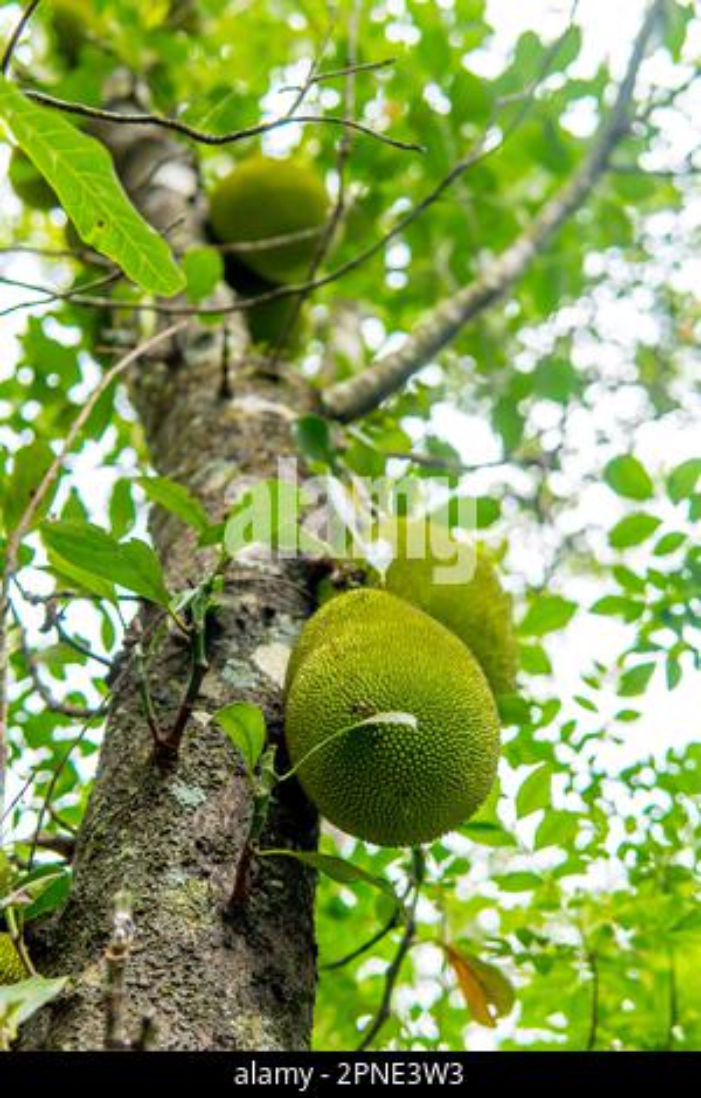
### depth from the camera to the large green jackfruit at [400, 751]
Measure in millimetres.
Approx. 2197 mm

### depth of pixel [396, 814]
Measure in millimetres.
Approx. 2225 mm

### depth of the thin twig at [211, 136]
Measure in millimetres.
Approx. 2081 mm

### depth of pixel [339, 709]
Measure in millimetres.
Approx. 2187 mm

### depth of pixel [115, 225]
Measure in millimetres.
Approx. 1898 mm

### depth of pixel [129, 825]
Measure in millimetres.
Approx. 2084 mm

